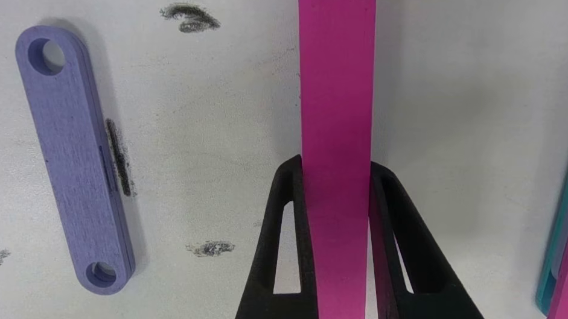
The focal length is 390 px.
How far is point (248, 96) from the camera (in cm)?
12.3
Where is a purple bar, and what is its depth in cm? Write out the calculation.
Location: (76, 159)
Endpoints: (44, 25), (117, 292)
Span in the image = √((117 - 44)² + (292 - 25)²) = 277 px
Real span ≈ 8.7 cm
Depth = focal length × real span / span in the image = 390 × 8.7 / 277 = 12.2 cm
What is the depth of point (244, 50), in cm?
11.8
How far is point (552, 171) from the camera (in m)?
0.130
